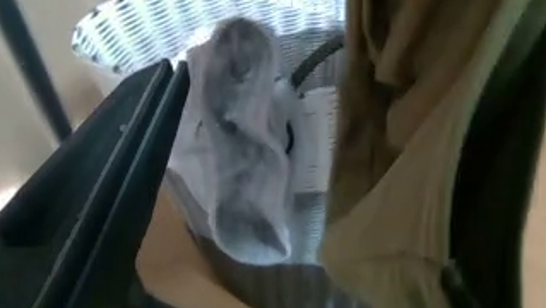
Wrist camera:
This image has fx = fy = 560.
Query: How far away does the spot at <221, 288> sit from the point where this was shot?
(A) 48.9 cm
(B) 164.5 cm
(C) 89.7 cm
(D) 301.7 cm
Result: C
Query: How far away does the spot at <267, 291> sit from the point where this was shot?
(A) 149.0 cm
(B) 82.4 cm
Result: B
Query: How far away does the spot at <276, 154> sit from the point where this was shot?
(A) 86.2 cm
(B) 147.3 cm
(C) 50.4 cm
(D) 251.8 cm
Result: C
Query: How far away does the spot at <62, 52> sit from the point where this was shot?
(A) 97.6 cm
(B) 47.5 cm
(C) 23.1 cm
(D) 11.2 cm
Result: A
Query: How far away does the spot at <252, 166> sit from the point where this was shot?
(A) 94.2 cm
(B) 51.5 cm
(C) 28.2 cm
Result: B
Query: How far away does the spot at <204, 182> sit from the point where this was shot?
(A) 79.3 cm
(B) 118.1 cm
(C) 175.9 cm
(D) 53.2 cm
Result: D
